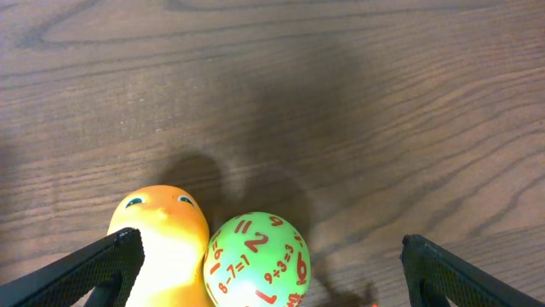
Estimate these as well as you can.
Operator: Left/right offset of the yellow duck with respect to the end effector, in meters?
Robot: Left 0.063 meters.
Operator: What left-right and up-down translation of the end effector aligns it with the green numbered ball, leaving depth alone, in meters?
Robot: Left 0.007 meters, down 0.040 meters.
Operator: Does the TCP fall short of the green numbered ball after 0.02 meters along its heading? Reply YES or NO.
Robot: YES.
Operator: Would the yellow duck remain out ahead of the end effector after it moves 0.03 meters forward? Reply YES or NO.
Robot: YES.
